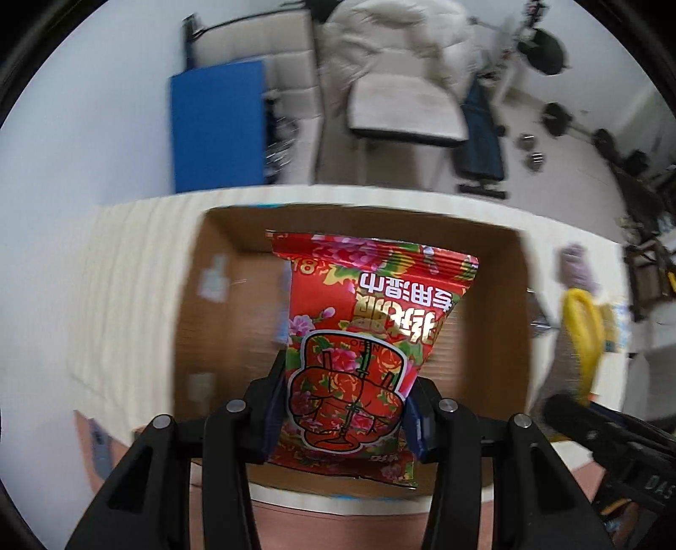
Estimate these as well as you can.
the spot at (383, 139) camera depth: 76.2 centimeters.
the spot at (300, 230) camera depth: 25.4 centimeters.
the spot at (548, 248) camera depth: 31.5 centimeters.
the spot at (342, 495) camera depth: 16.8 centimeters.
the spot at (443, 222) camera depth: 21.6 centimeters.
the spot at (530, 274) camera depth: 20.1 centimeters.
